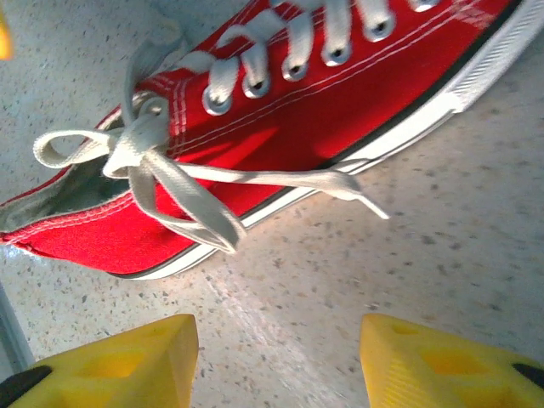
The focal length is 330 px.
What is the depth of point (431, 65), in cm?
10.7
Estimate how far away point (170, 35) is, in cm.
20.3
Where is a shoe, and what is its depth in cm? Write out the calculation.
Position in the image: (304, 93)
Endpoints: (48, 181), (516, 57)
Span in pixels = √((516 - 48)² + (181 - 57)²) = 484 px
Physical span ≈ 17.9 cm
Depth = focal length × physical span / span in pixels = 330 × 17.9 / 484 = 12.2 cm
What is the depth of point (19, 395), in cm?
5.6
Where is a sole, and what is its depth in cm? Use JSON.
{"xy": [508, 36], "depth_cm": 10.2}
